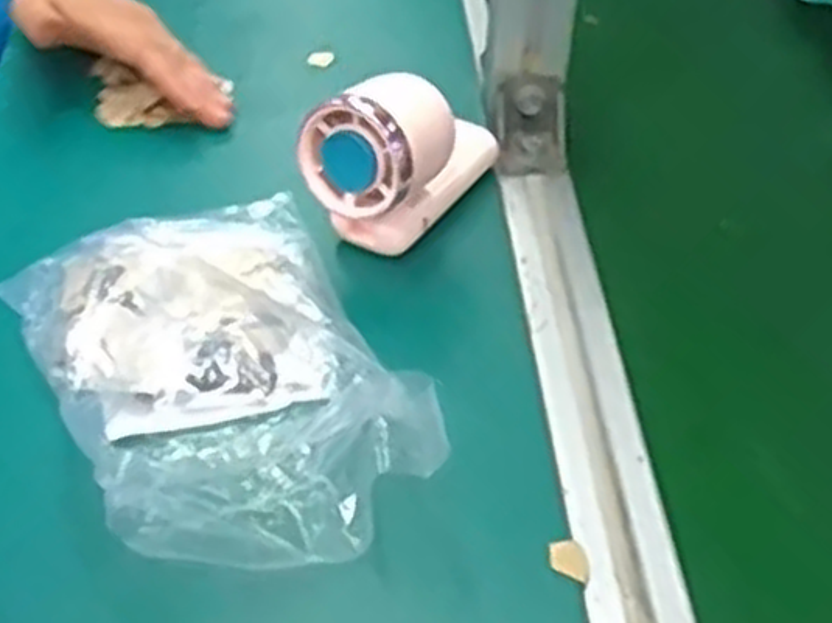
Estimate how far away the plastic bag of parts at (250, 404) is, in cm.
48.5
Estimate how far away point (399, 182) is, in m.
0.538
